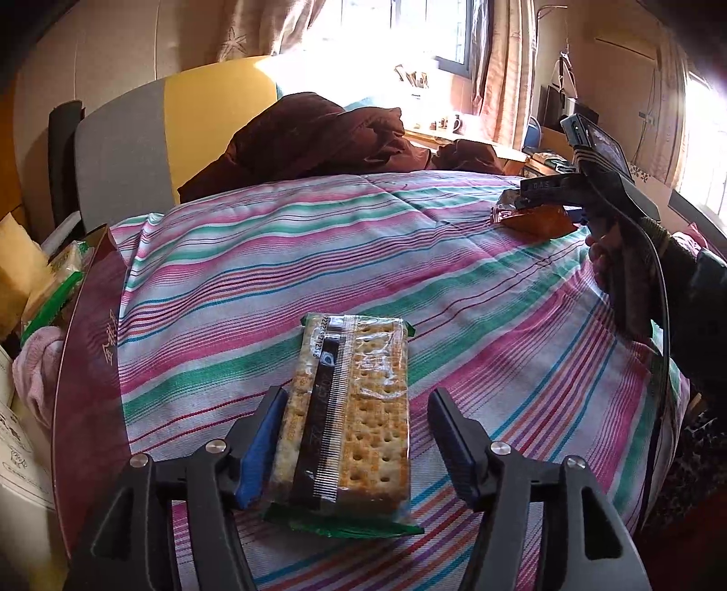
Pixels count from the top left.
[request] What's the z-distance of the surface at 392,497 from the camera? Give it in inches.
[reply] 3.0 in from the camera.
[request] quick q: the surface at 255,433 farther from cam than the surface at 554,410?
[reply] no
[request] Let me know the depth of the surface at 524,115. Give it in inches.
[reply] Around 43.8 in.
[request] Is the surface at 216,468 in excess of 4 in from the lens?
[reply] no
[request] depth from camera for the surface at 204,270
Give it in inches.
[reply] Estimated at 7.7 in.
